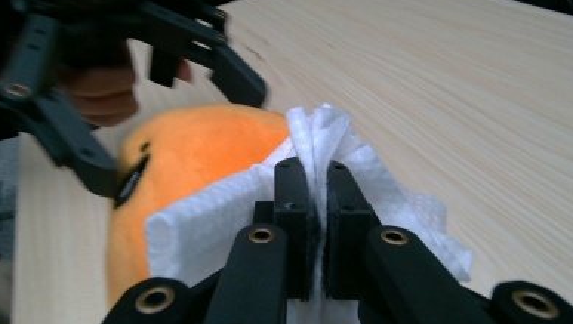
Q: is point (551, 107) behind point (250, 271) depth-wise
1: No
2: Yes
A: 2
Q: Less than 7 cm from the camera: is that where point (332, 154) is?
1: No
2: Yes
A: 1
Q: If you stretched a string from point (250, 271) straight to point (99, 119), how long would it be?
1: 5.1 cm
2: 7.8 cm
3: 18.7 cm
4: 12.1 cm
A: 3
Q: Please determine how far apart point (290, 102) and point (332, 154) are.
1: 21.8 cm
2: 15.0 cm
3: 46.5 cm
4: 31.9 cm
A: 1
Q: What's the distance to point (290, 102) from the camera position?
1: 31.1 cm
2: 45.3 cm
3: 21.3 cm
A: 1
